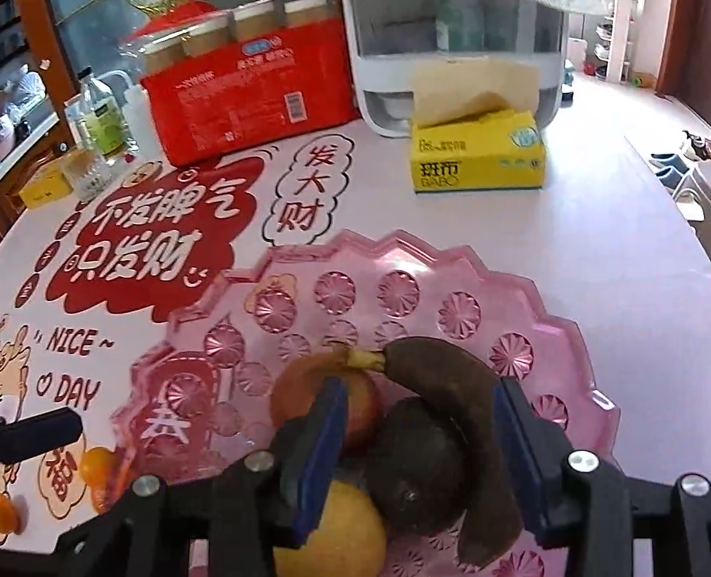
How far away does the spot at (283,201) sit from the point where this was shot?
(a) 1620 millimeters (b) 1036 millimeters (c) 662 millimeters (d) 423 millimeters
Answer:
(d)
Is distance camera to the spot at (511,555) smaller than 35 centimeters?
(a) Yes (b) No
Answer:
(a)
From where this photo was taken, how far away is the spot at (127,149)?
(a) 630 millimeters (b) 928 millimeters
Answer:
(a)
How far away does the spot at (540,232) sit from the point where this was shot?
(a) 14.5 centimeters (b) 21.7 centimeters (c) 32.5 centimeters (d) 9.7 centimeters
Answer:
(c)
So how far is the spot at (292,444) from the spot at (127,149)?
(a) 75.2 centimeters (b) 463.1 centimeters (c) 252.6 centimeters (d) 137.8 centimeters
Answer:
(a)
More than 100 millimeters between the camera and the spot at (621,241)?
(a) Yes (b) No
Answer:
(a)
